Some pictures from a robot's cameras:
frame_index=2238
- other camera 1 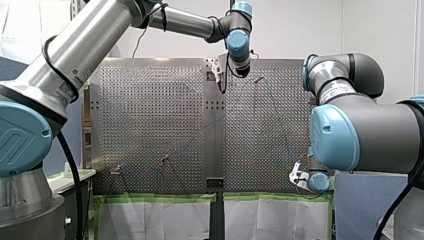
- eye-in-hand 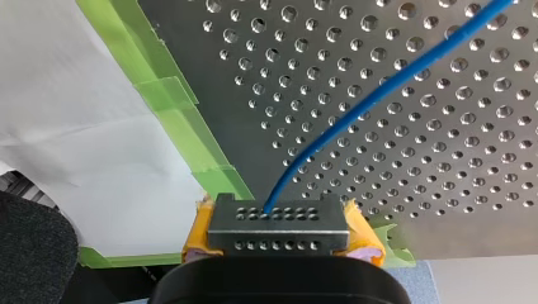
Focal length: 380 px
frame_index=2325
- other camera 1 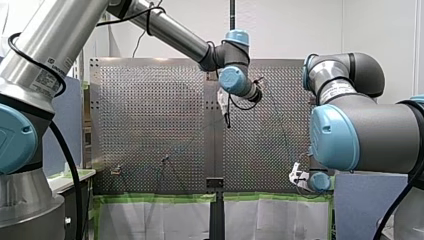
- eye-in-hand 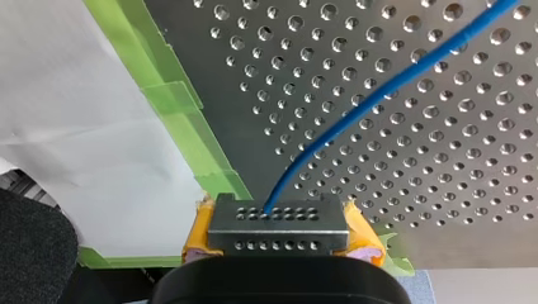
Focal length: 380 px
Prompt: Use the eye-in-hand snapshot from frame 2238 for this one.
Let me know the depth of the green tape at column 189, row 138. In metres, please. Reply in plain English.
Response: Around 0.309 meters.

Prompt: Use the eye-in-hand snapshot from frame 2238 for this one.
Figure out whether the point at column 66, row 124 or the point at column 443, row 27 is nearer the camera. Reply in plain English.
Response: The point at column 443, row 27 is nearer.

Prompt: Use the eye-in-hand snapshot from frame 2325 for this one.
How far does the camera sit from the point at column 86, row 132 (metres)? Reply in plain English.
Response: The point at column 86, row 132 sits about 0.347 meters away.

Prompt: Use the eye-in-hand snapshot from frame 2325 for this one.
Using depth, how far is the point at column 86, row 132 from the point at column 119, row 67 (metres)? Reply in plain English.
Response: My estimate is 0.098 meters.

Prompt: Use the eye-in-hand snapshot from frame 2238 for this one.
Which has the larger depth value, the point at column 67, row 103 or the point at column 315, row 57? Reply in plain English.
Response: The point at column 67, row 103 is further.

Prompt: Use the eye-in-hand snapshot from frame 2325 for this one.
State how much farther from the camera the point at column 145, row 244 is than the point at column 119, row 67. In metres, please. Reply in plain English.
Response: My estimate is 0.188 meters.

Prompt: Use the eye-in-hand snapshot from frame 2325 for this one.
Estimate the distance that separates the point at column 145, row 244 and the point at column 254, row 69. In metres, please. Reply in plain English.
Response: Around 0.305 meters, point to point.

